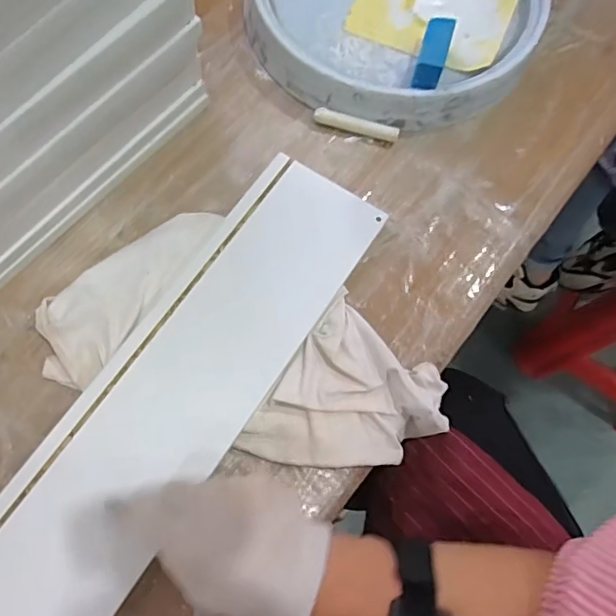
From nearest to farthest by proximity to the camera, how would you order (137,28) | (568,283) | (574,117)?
(137,28)
(574,117)
(568,283)

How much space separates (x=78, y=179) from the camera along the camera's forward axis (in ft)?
1.450

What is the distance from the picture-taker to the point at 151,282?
0.422 meters

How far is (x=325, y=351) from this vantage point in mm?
411

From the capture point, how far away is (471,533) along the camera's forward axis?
434 millimetres

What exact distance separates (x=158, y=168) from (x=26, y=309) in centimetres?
18.6

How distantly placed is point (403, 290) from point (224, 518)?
0.266 meters

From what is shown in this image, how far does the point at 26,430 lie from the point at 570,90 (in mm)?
623

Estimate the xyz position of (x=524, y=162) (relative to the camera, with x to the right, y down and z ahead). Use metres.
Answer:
(0.201, -0.131, 0.548)

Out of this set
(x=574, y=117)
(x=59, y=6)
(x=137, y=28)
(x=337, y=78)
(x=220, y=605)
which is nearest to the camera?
(x=220, y=605)

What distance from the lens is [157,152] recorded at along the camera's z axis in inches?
19.98

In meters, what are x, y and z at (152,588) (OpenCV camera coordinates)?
(-0.117, 0.213, 0.341)

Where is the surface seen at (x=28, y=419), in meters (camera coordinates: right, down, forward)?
(-0.231, 0.092, 0.379)

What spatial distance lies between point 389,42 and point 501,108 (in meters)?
0.129

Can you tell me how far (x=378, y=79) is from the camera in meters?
0.545

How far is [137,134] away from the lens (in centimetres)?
47.0

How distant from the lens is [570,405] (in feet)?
4.558

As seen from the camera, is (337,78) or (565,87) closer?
(337,78)

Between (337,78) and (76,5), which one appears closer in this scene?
(76,5)

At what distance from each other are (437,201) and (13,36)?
0.370 metres

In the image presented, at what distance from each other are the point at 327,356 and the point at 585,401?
1204mm

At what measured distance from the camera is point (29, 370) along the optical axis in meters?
0.396
